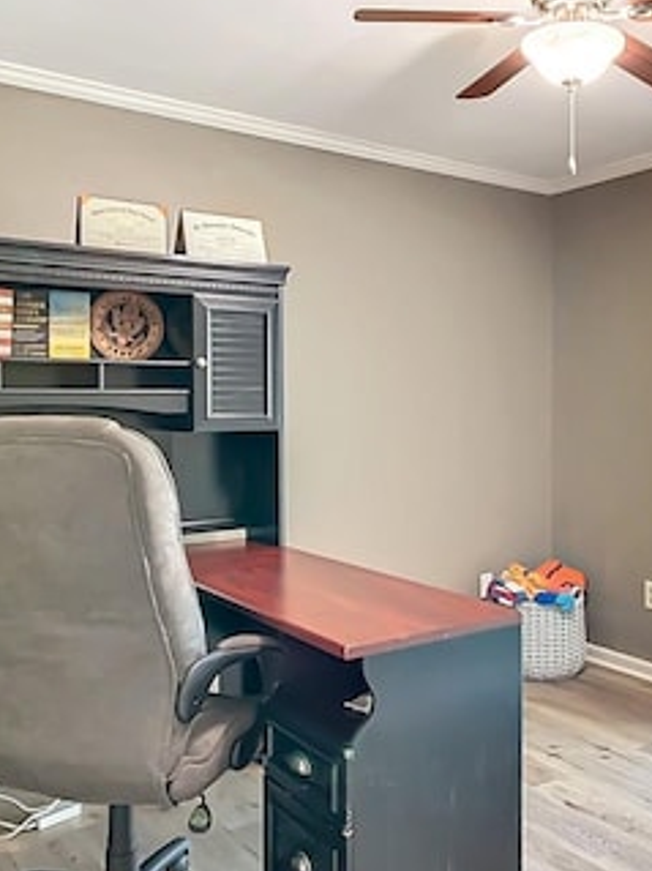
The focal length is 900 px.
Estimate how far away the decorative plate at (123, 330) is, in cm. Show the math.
Endpoints: (90, 326), (164, 326)
Physical span ≈ 24.9 cm
Span in pixels = 164 − 90 = 74 px
Depth = focal length × physical span ÷ span in pixels = 900 × 24.9 ÷ 74 = 302.8 cm
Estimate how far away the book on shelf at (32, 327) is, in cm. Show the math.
Endpoints: (30, 288), (30, 358)
Physical span ≈ 22.0 cm
Span in pixels = 358 − 288 = 70 px
Depth = focal length × physical span ÷ span in pixels = 900 × 22.0 ÷ 70 = 282.9 cm
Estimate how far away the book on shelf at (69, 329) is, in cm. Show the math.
Endpoints: (69, 290), (69, 360)
Physical span ≈ 22.1 cm
Span in pixels = 360 − 290 = 70 px
Depth = focal length × physical span ÷ span in pixels = 900 × 22.1 ÷ 70 = 284.1 cm
